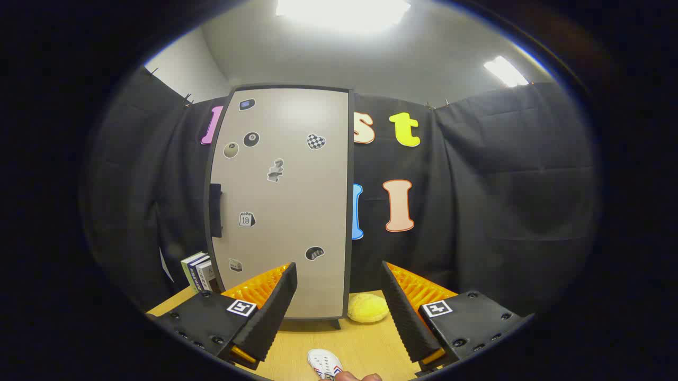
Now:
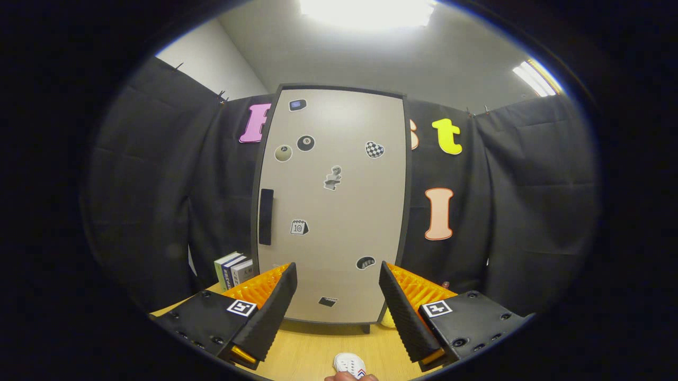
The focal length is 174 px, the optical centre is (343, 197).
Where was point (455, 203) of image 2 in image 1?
[415, 194]
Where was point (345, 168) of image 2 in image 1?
[287, 160]
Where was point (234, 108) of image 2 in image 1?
[198, 110]
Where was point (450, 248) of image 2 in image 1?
[415, 239]
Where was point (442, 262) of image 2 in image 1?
[408, 253]
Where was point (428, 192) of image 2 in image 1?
[385, 184]
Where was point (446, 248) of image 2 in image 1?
[410, 239]
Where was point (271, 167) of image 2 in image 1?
[220, 163]
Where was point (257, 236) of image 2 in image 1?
[208, 229]
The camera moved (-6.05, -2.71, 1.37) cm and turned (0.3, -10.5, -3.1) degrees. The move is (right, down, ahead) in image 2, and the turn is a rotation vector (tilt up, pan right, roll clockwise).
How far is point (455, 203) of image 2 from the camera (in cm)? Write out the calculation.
Same point in image 1: (415, 194)
Lens distortion: too large to triangulate
Estimated depth ≈ 86.0 cm
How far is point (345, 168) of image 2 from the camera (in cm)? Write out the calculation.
Same point in image 1: (287, 160)
Lens distortion: too large to triangulate
Estimated depth ≈ 40.3 cm
